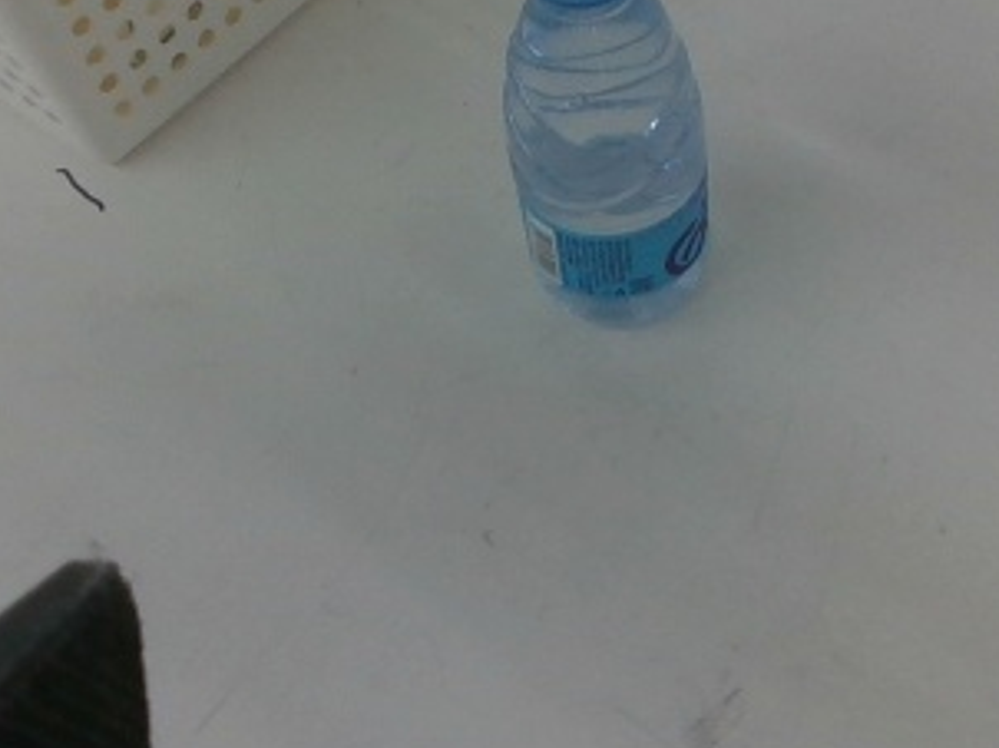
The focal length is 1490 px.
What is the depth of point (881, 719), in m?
0.441
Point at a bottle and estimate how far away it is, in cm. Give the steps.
Pixel: (600, 94)
Endpoints: (508, 122), (699, 98)
Size in pixels = sqrt((699 - 508)**2 + (122 - 98)**2) = 193 px
True size ~ 6.0 cm
Depth = focal length * true size / size in pixels = 1490 * 6.0 / 193 = 46.3 cm
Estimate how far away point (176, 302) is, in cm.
56.1
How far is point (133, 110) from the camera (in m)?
0.594
